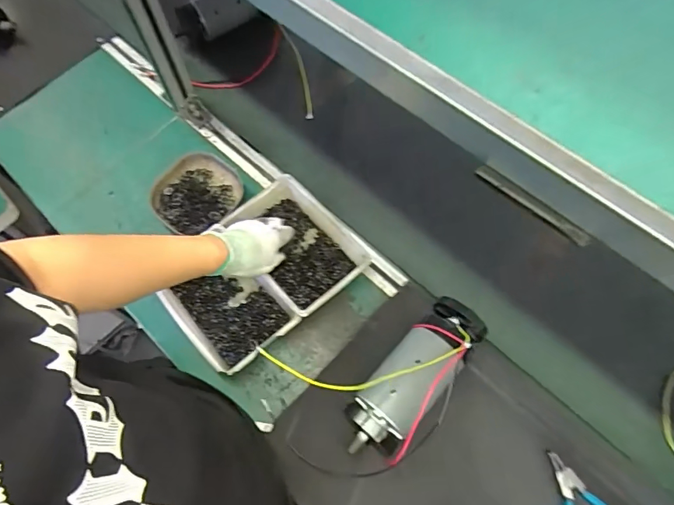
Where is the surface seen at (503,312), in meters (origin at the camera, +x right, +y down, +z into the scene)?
(0.262, 0.096, 0.743)

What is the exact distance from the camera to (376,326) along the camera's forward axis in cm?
67.6

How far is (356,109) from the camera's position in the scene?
2.834 ft

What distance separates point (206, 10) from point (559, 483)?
3.262 ft

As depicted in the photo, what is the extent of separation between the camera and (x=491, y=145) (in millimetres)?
386

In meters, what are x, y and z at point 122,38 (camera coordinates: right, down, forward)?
(-0.479, -0.479, 0.987)

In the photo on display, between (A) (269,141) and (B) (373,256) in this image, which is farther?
(A) (269,141)

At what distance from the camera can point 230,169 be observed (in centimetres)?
80.2

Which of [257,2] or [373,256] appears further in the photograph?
[373,256]

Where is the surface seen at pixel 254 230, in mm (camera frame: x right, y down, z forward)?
(-116, -30, 628)

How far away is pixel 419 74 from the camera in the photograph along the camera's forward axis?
379 mm

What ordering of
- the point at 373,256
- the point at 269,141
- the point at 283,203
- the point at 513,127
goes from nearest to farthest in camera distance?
1. the point at 513,127
2. the point at 373,256
3. the point at 283,203
4. the point at 269,141

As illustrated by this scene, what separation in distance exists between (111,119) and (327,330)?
2.047 ft

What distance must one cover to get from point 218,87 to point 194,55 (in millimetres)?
118

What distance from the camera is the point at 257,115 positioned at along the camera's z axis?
0.879 meters

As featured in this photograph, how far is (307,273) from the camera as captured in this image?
70.8cm

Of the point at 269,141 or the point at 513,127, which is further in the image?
the point at 269,141

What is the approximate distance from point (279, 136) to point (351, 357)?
447 mm

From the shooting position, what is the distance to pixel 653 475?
0.618 m

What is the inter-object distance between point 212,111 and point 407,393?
64.1 cm

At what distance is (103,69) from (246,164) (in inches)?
15.73

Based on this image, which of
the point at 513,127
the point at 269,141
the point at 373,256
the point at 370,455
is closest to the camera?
the point at 513,127

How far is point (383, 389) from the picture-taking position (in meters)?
0.599
